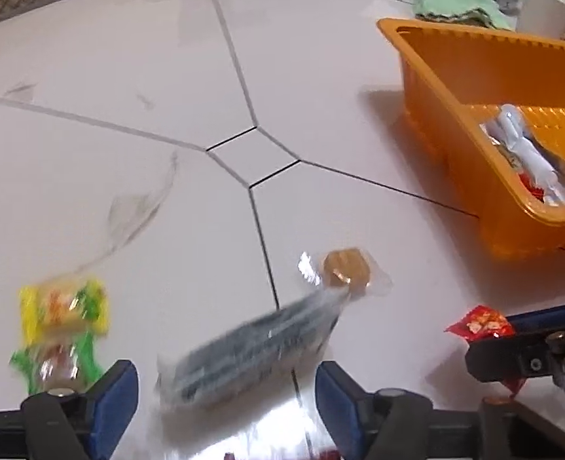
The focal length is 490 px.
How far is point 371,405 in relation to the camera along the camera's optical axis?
0.331 feet

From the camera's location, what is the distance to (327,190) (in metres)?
0.307

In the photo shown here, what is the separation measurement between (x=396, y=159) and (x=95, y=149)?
0.682 feet

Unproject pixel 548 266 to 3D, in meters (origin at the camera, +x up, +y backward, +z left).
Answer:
(-0.022, -0.289, -0.177)

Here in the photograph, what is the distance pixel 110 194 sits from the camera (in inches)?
11.22

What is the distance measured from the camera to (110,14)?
0.456 meters

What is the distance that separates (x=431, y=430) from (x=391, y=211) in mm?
225

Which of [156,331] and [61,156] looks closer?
[156,331]

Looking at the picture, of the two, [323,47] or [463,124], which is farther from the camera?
[323,47]

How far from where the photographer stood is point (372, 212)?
0.983 ft

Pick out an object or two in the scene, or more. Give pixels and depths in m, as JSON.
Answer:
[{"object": "grey packet", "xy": [247, 354], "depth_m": 0.180}, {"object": "green cloth", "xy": [456, 4], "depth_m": 0.518}, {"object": "tray stand mugs", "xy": [554, 10], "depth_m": 0.453}, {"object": "yellow candy", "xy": [65, 305], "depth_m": 0.216}, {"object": "green candy", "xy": [58, 364], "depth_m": 0.193}]

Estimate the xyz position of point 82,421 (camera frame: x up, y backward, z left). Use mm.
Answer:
(-40, -90, 41)

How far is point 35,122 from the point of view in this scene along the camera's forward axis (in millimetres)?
324

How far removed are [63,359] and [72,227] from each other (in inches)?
3.72

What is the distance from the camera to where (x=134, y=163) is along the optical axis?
0.305m

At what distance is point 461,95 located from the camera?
39.2 cm

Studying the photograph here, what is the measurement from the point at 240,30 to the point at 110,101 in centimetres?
16.3

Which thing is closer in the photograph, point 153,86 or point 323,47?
point 153,86
